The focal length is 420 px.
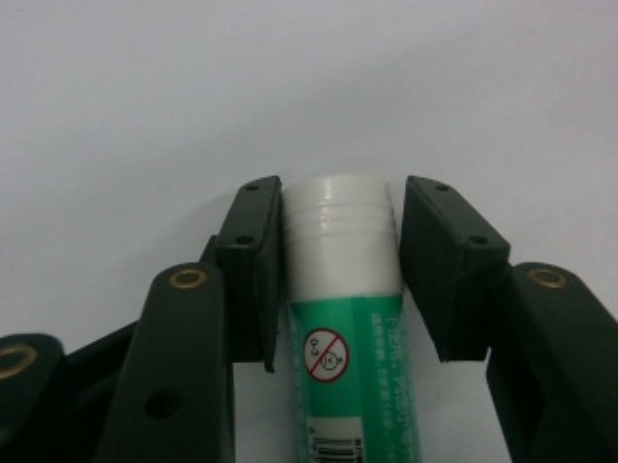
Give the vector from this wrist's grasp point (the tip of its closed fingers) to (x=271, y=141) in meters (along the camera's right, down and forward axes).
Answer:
(-0.016, -0.020, 0.007)

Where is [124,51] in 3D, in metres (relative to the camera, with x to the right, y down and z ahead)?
(-0.054, -0.053, 0.122)

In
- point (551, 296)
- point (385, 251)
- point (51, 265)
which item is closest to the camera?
point (551, 296)

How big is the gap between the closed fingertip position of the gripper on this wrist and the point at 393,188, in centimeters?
1.8

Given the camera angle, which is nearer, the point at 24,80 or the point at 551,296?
the point at 551,296

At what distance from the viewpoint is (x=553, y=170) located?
0.112m

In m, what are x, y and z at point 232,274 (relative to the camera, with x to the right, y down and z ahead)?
(-0.013, 0.007, 0.072)

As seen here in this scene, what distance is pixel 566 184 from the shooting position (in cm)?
11.1

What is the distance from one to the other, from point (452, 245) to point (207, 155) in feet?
0.236

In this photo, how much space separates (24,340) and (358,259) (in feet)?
0.184

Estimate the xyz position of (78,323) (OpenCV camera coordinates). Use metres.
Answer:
(-0.057, 0.023, 0.104)

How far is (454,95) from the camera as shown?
4.63 inches

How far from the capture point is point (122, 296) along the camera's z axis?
4.14 inches

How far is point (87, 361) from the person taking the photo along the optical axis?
65 millimetres

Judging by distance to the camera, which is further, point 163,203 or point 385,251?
point 163,203

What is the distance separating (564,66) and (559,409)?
0.107 metres

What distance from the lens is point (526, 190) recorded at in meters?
0.111

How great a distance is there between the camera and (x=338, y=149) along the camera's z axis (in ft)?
0.375

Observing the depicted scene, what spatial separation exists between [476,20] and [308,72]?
0.174 feet

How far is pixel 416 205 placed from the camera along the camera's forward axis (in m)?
0.086

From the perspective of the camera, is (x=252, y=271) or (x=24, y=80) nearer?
(x=252, y=271)

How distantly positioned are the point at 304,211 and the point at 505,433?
0.054 m

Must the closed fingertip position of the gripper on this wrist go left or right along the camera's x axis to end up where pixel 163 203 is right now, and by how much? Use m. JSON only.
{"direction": "left", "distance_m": 0.045}

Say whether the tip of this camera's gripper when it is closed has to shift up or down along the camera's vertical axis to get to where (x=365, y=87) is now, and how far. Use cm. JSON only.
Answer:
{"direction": "up", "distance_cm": 3.6}

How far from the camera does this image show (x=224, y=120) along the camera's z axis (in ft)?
0.383

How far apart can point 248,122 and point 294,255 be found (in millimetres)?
48

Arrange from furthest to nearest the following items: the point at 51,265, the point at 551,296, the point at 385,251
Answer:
the point at 51,265 → the point at 385,251 → the point at 551,296
